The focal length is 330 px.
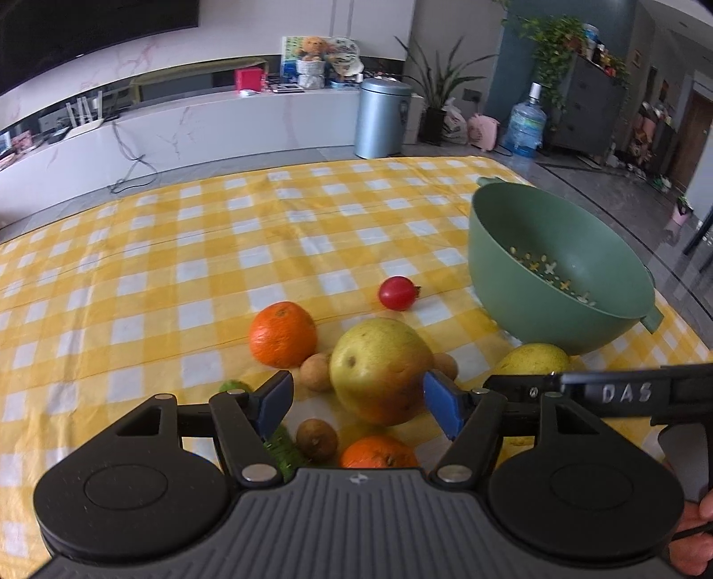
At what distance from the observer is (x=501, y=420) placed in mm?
88

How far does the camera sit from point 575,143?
2.268 metres

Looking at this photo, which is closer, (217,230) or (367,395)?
(367,395)

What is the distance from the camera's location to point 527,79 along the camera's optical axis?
1971mm

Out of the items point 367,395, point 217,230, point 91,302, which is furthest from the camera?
point 217,230

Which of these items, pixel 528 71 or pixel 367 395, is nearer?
pixel 367 395

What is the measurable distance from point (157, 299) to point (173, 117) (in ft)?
4.554

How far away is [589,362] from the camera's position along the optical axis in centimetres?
24.9

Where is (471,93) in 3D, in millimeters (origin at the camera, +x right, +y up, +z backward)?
(824, 1474, -1978)

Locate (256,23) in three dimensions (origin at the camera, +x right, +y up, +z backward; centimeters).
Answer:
(-50.9, 137.0, -118.2)

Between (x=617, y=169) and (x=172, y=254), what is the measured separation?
4.263 m

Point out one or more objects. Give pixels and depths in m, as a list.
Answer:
- cucumber [280,449]: 0.149 m
- bigger yellow-red pear [381,370]: 0.162 m
- green colander bowl [513,307]: 0.229 m
- cherry tomato [397,292]: 0.263 m
- yellow checked cloth [178,248]: 0.302 m

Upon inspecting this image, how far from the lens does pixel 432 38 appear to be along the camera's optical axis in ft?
5.156

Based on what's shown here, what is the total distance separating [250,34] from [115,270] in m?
1.632

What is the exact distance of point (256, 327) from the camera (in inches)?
8.19

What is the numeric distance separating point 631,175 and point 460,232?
435.6cm

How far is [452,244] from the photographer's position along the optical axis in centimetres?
35.3

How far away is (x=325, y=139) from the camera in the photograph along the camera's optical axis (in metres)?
1.580
